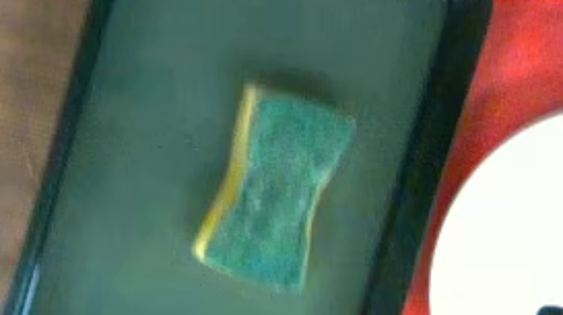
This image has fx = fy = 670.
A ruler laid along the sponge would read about 9.4 cm.
